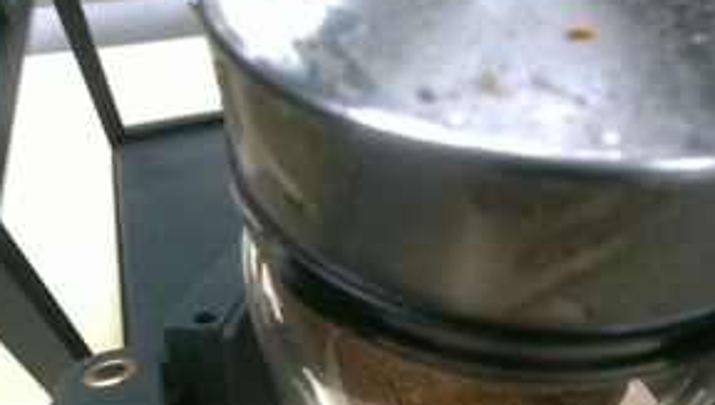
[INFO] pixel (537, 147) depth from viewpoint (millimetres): 42
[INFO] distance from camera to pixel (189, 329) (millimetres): 76
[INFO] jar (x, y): (482, 299)
